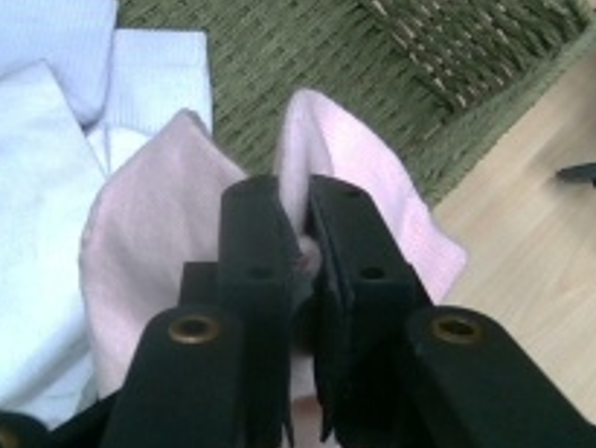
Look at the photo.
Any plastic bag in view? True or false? False.
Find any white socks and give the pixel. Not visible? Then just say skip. (7, 190)
